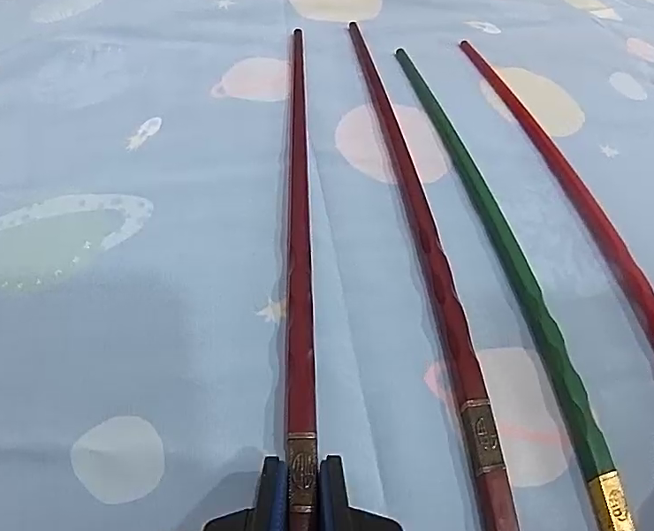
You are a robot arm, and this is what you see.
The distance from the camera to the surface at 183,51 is 9 inches.
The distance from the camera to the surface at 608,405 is 6 inches.
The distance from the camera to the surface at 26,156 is 7 inches.
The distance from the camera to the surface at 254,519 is 4 inches.
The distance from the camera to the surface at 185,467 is 5 inches.
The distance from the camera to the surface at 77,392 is 5 inches.
